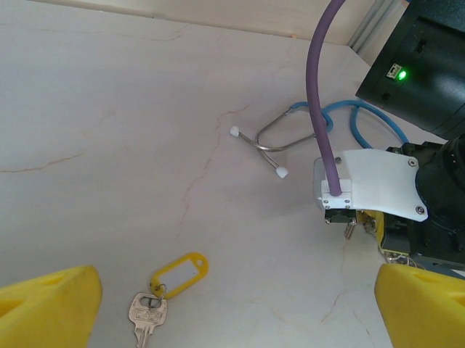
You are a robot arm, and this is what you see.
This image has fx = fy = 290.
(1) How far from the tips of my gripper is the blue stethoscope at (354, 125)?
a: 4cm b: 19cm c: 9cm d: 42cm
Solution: d
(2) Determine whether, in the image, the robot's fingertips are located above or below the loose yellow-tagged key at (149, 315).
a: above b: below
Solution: a
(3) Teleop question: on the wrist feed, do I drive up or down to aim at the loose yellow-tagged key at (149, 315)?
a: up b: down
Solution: b
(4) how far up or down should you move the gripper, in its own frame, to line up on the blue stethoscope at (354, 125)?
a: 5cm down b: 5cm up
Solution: a
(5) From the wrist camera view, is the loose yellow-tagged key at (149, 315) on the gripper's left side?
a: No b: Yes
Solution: b
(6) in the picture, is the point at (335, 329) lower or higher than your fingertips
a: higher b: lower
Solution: b
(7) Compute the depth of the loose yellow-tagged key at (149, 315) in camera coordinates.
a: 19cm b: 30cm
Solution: a
